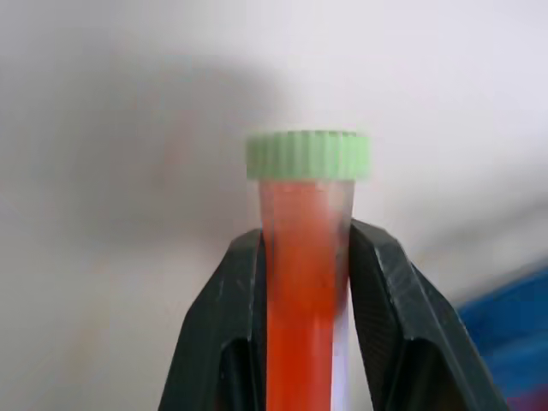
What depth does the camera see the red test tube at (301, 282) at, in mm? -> 84 mm, roughly.
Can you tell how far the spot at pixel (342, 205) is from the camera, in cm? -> 8.2 cm, roughly.
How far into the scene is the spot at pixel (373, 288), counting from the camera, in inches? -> It's about 2.8 in away.
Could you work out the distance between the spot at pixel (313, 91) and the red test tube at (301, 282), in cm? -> About 8.4 cm.
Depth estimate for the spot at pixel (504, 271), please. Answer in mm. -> Its depth is about 161 mm.
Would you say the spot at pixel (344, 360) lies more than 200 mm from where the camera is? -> no
